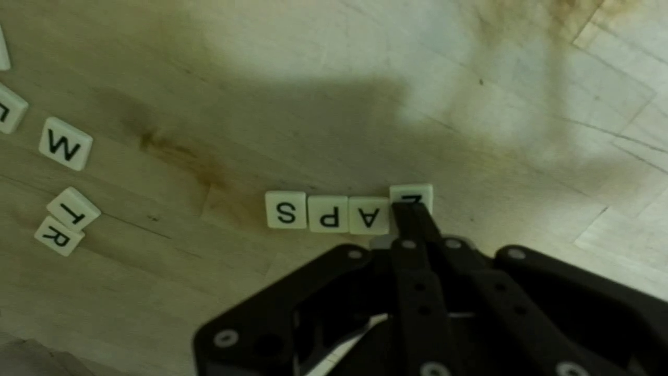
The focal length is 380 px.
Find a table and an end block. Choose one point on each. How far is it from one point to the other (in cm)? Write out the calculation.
Table: at (496, 115), depth ≈ 15.4 cm
End block: at (410, 191), depth ≈ 17.2 cm
Gap in the image plane ≈ 4.4 cm
Depth gap = 17.2 - 15.4 = 1.8 cm
Straight-line distance = √(gap in the image plane² + depth gap²) = √(4.4² + 1.8²) = 4.8 cm
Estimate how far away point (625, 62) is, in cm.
14.1
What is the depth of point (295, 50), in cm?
14.7
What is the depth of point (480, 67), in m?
0.145
